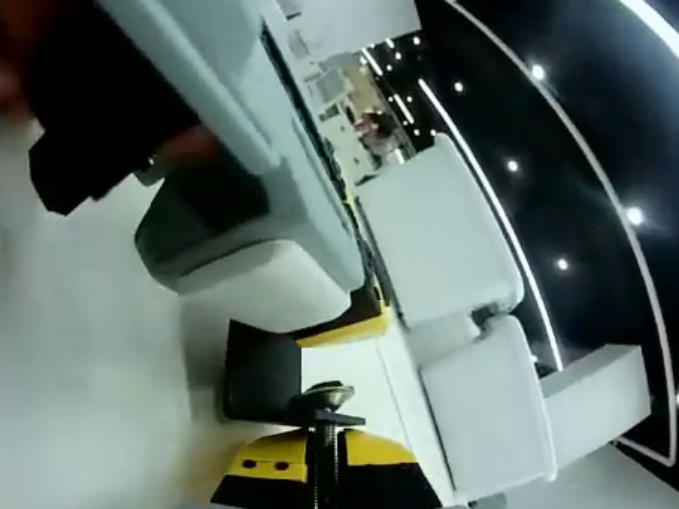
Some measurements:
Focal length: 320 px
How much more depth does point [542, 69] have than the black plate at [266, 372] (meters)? 2.11 metres
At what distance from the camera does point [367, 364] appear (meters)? 0.31 metres
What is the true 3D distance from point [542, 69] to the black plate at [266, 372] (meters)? 3.49 metres
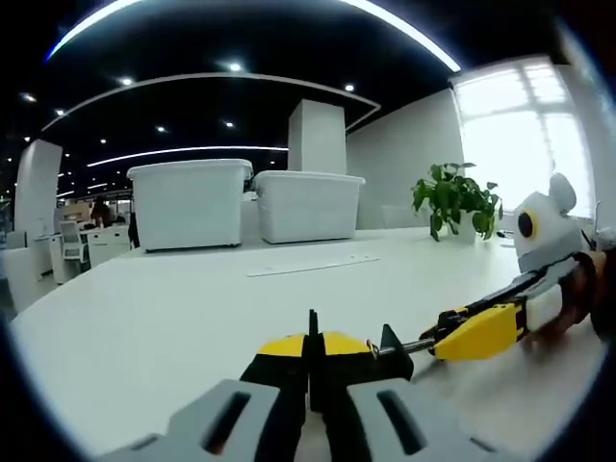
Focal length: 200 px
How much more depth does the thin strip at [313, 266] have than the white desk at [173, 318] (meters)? 0.24 metres
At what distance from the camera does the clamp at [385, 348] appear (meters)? 0.10 metres
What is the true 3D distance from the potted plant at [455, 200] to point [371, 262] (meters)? 0.46 metres
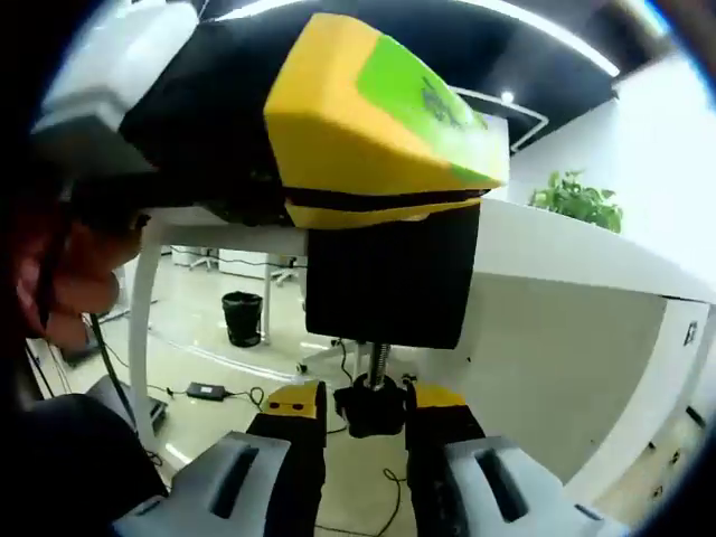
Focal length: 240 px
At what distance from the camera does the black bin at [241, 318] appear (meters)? 1.21 metres
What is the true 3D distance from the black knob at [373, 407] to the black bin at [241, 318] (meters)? 1.36 metres
